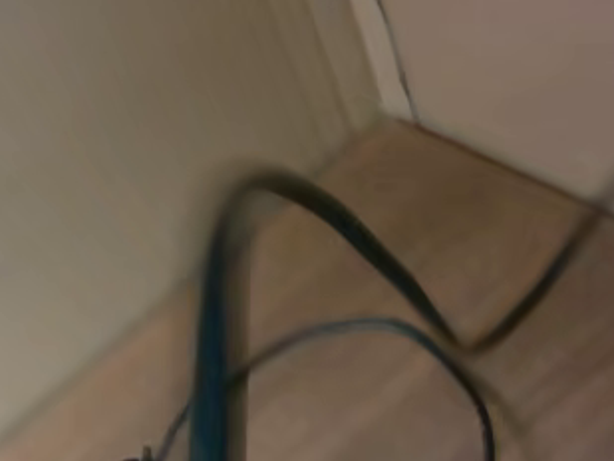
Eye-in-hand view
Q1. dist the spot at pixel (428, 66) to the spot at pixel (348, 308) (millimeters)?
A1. 176 mm

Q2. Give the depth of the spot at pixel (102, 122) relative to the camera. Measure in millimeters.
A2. 417 mm

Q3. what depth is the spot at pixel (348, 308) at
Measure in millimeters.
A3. 454 mm

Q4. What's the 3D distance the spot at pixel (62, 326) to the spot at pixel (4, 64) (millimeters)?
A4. 208 mm

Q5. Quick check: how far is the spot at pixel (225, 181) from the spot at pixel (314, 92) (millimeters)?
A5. 98 mm

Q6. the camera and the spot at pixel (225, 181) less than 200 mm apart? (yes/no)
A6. no

